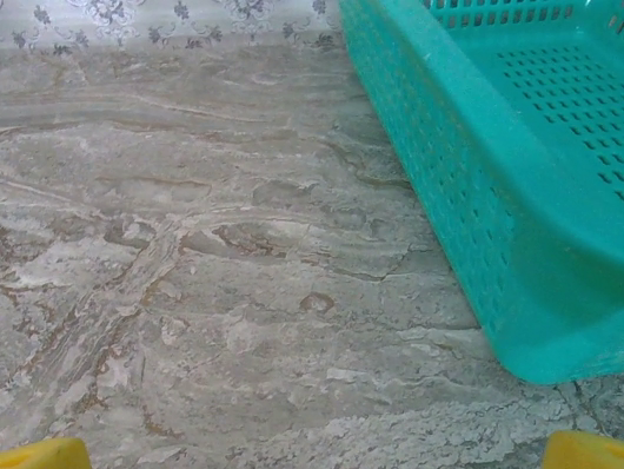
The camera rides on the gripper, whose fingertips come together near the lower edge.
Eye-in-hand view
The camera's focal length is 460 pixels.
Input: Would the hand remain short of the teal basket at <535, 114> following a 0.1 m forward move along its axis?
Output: Yes
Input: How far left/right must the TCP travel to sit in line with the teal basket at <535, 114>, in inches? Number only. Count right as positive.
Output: 5.6
